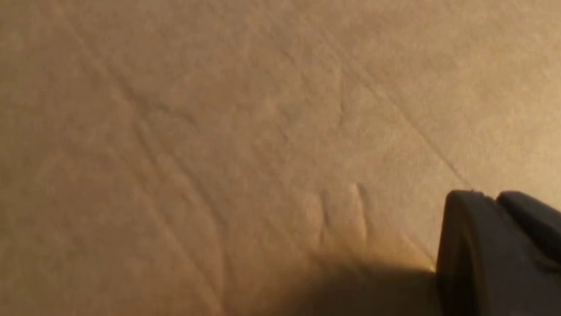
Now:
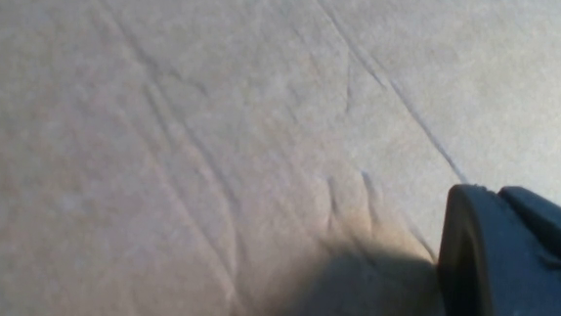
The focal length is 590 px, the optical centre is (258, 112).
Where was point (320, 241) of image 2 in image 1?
[311, 254]
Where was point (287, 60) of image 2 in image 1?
[276, 82]
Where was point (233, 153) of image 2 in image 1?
[221, 177]
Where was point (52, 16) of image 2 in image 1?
[45, 68]
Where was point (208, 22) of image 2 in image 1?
[196, 57]
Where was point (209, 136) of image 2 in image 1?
[197, 163]
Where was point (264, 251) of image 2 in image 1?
[253, 270]
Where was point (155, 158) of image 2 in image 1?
[144, 188]
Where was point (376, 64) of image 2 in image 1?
[370, 76]
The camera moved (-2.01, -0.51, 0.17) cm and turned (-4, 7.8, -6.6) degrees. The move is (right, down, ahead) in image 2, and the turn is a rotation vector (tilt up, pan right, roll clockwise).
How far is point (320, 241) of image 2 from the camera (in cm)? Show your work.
Same point in image 1: (311, 254)
Lens distortion: small
Without the rotation = (311, 254) rotated by (4, -7.8, 6.6) degrees = (216, 211)
Parallax in x = 216 - 320 = -104 px
Pixels from centre = 216 - 258 = -42 px
Depth = (focal length * move right - pixels from centre * move ahead) / parallax = (590 * (-2.01) - (-42) * 0.17) / (-104) = (-1185.9 - (-7.14)) / (-104) = -1178.76 / (-104) = 11.3 cm
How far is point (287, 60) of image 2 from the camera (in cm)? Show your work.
Same point in image 1: (276, 82)
Lens distortion: small
Without the rotation = (276, 82) rotated by (4, -7.8, 6.6) degrees = (201, 38)
Parallax in x = 201 - 287 = -86 px
Pixels from centre = 201 - 258 = -57 px
Depth = (focal length * move right - pixels from centre * move ahead) / parallax = (590 * (-2.01) - (-57) * 0.17) / (-86) = (-1185.9 - (-9.69)) / (-86) = -1176.21 / (-86) = 13.7 cm
